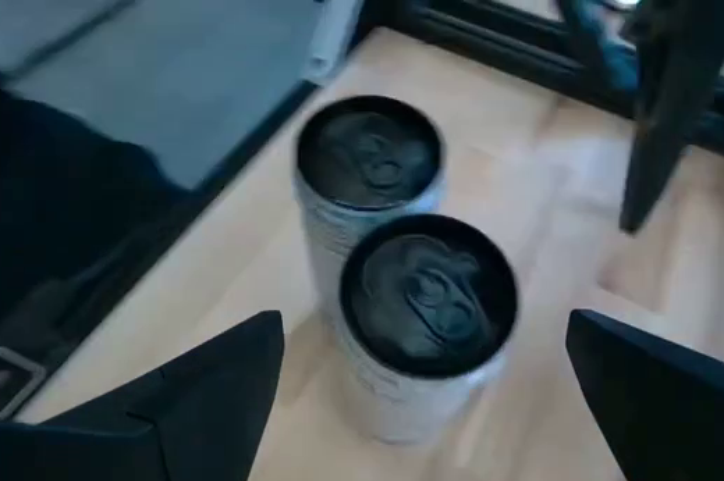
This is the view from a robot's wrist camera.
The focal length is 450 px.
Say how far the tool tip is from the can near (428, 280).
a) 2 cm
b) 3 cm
b
